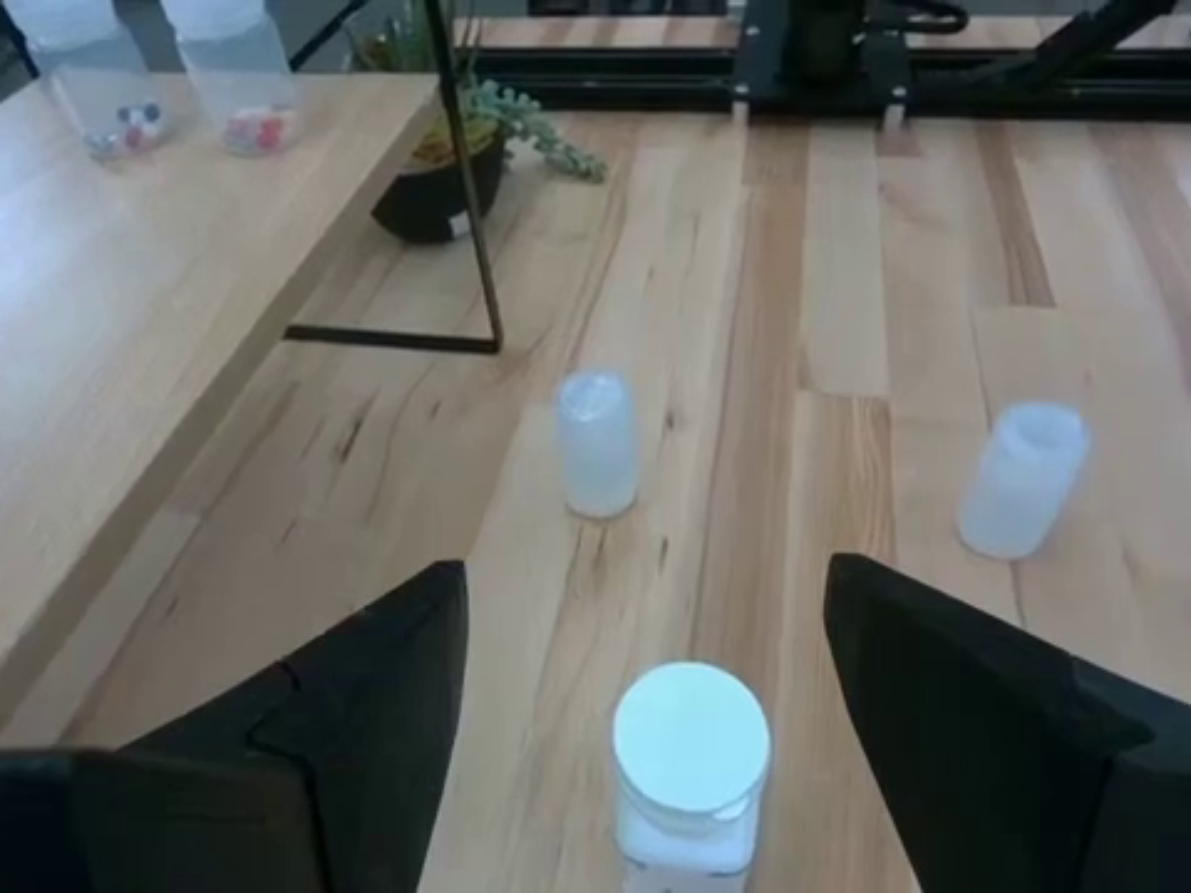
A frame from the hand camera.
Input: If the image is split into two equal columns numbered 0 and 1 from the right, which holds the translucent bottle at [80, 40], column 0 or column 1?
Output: Column 1.
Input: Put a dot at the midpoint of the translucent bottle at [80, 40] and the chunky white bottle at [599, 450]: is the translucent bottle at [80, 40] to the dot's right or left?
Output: Left.
